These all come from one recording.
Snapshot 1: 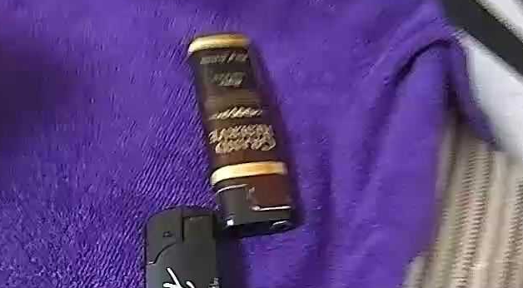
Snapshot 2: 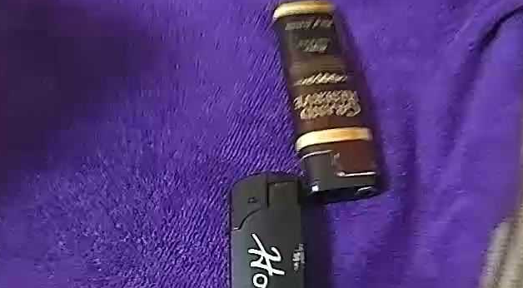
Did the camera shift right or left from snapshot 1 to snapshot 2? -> left
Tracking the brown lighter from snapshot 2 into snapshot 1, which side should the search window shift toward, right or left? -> left
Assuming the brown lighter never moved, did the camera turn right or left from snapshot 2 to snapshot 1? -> right
